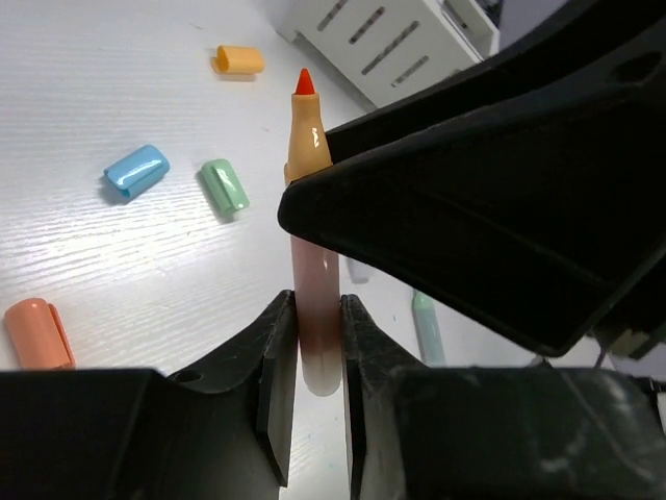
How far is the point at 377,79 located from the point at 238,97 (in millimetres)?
154

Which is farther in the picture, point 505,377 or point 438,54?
point 438,54

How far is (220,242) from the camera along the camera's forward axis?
309 millimetres

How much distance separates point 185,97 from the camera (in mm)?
328

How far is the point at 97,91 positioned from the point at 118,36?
55mm

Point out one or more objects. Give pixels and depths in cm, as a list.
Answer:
- uncapped orange highlighter (309, 141): 10.3 cm

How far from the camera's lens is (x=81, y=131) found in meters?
0.269

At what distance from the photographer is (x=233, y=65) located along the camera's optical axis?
350 mm

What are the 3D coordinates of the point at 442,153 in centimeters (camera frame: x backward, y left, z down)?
(-8.7, -2.3, -2.2)

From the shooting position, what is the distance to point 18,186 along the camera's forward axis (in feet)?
0.781

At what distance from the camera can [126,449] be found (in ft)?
0.102

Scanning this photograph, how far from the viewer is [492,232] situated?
0.091m

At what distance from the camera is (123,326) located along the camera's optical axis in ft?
0.823

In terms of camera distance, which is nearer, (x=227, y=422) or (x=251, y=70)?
(x=227, y=422)

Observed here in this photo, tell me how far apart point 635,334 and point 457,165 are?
6.0 centimetres

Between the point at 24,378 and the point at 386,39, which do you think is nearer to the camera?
the point at 24,378

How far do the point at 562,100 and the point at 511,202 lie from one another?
0.071ft

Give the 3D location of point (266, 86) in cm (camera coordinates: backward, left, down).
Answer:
(-38.6, 6.6, -16.0)
